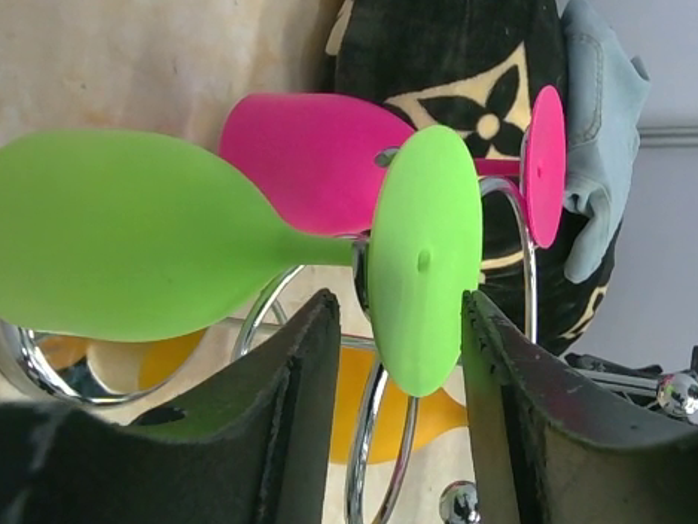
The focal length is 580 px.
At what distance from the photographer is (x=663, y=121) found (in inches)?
38.81

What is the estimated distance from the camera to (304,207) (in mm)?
306

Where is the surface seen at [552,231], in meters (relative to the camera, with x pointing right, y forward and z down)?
(0.100, 0.277, -0.015)

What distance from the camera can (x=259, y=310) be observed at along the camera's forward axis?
23.2 centimetres

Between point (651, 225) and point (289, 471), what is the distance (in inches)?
42.47

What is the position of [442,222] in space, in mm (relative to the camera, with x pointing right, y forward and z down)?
(27, 166, -11)

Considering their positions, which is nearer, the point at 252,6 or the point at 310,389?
the point at 310,389

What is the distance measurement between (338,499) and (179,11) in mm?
467

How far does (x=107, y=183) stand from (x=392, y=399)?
202mm

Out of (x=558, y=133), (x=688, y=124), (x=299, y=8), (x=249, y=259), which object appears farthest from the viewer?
(x=688, y=124)

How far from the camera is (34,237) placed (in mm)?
199

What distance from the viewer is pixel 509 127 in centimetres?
44.3

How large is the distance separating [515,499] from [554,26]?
0.525m

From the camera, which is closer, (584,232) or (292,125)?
(292,125)

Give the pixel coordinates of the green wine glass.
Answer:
(121, 237)

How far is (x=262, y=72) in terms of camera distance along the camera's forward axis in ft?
1.483

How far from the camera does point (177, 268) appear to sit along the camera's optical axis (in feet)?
0.615

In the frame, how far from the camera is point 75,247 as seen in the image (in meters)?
0.194
